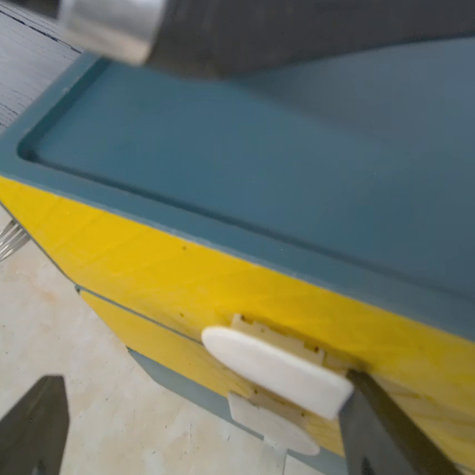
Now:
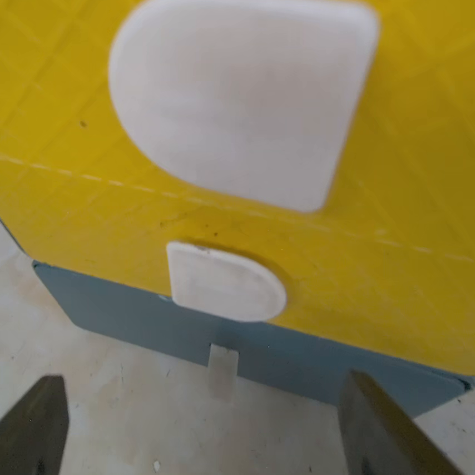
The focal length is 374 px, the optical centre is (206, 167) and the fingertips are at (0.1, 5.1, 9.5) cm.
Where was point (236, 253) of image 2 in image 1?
[279, 415]
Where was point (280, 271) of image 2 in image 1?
[312, 436]
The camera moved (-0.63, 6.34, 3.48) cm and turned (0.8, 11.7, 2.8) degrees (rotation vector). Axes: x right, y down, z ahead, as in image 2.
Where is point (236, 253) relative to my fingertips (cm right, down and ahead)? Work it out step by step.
In image 1: (279, 415)
Lens distortion: small, but non-square pixels can throw off triangulation
Depth ≈ 10.1 cm
Right of the camera = (x - centre x) · depth / focal length = (236 - 206) · 10.1 / 374 = 0.8 cm
Down from the camera = (y - centre y) · depth / focal length = (253 - 167) · 10.1 / 374 = 2.3 cm
From the fingertips = (right, down, depth) - fingertips = (0.8, 2.3, 10.1) - (0.1, 5.1, 9.5) = (0.7, -2.8, 0.6) cm
Between the fingers? no
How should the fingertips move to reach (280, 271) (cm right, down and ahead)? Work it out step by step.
In image 1: (312, 436)
Lens distortion: small, but non-square pixels can throw off triangulation
Depth ≈ 10.3 cm
Right of the camera ≈ 2.0 cm
Down from the camera ≈ 2.6 cm
From the fingertips = (right, down, depth) - fingertips = (2.0, 2.6, 10.3) - (0.1, 5.1, 9.5) = (1.9, -2.5, 0.8) cm
Between the fingers? no
